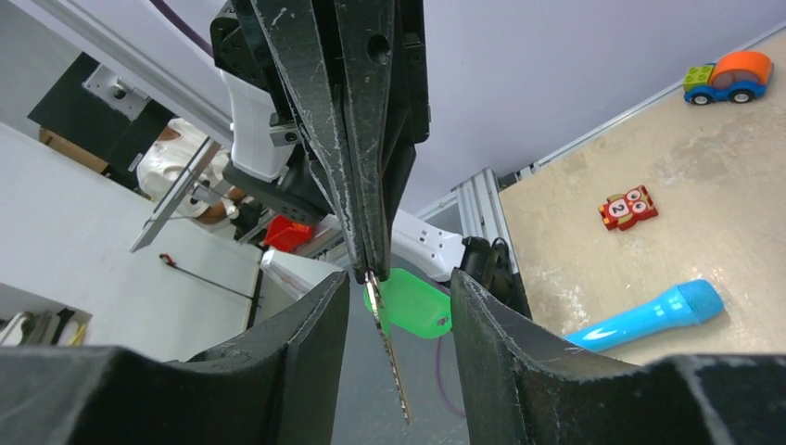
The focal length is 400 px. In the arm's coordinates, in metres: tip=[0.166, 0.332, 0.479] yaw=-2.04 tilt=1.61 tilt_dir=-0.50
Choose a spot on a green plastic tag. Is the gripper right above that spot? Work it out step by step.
Green plastic tag: pixel (413, 302)
Going straight down, the gripper lands at: (395, 299)
Offset right in the image ≈ -0.003 m
Offset up in the image ≈ 0.008 m
Image right, in the arm's axes = (cos(yaw), sin(yaw)) = (cos(-2.04), sin(-2.04)) = (-0.452, -0.892)
Image up, in the arm's axes = (-sin(yaw), cos(yaw)) = (0.892, -0.452)
Move = offset right × image right + offset up × image up = -0.003 × (-0.452, -0.892) + 0.008 × (0.892, -0.452) = (0.008, -0.001) m
Target = tip + move = (0.166, 0.332) + (0.008, -0.001) = (0.174, 0.331) m
Distance to move = √(0.008² + (-0.001)²) = 0.008 m
Lined up (within 0.02 m)? 0.008 < 0.02, so yes
